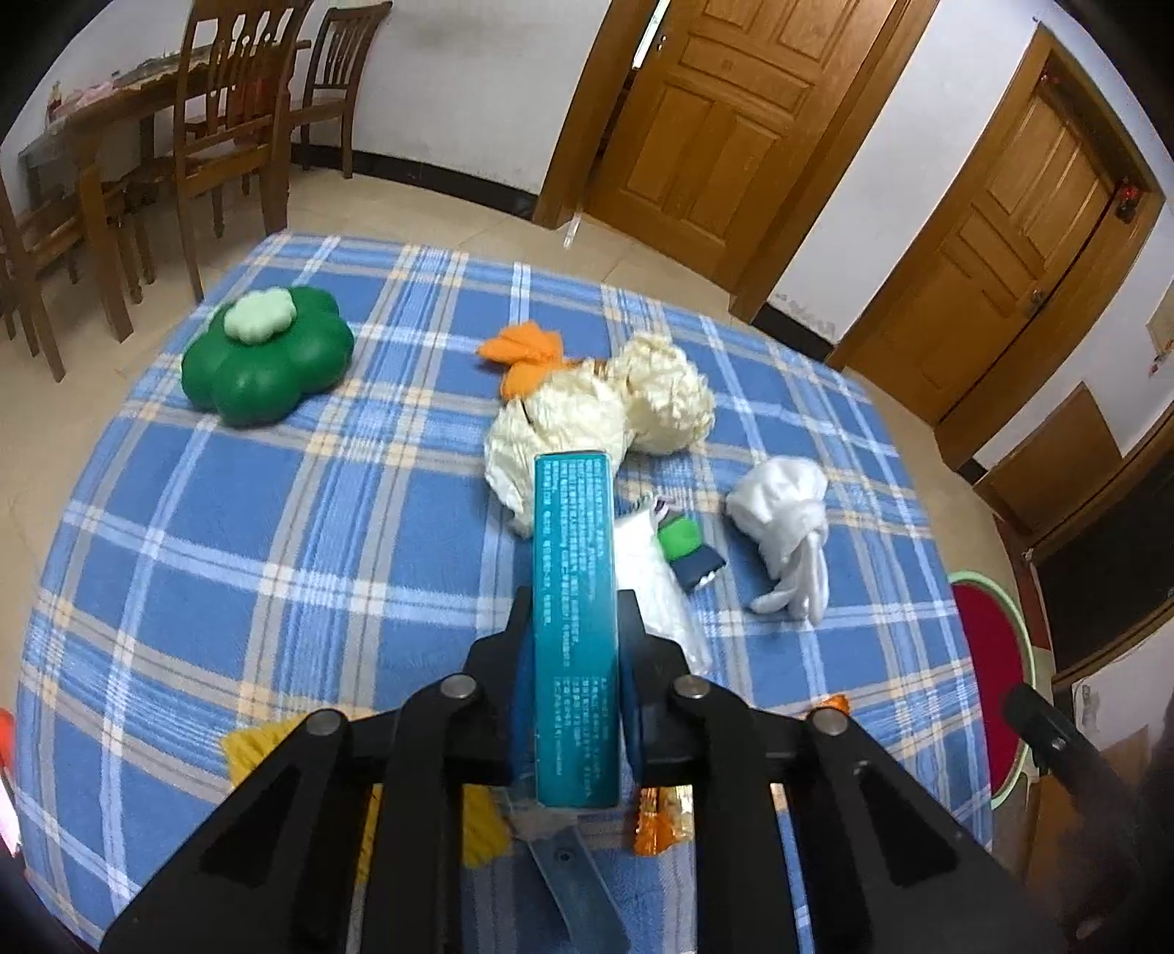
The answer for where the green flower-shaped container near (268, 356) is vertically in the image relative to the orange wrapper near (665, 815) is up.
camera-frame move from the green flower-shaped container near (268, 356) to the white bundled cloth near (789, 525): 9in to the right, 3in down and 1in forward
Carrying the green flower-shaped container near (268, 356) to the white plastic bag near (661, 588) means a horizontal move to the right in the frame.
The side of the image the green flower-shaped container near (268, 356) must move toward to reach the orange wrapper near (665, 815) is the right.
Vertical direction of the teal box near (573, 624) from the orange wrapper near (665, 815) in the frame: up
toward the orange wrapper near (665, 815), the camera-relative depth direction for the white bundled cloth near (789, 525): closer
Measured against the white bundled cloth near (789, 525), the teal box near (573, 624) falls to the left in the image.
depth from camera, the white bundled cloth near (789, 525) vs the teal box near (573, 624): farther
